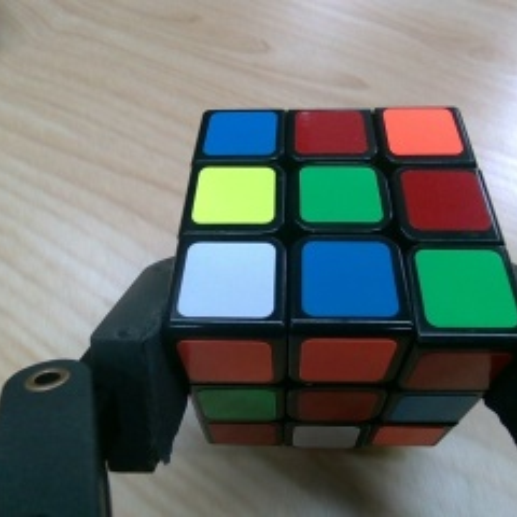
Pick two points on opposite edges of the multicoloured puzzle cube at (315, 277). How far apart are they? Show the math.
Real size ~ 5.3 cm
Edge pixels: (173, 277), (511, 277)
Apparent size = 511 - 173 = 338 px
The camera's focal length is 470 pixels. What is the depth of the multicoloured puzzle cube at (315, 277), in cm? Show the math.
Depth = focal length * real size / apparent size = 470 * 5.3 / 338 = 7.4 cm
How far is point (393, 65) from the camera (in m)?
0.22
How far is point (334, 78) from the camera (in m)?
0.21
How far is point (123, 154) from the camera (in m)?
0.18
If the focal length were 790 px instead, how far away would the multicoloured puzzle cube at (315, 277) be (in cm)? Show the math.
Depth = focal length * real size / apparent size = 790 * 5.3 / 338 = 12.4 cm
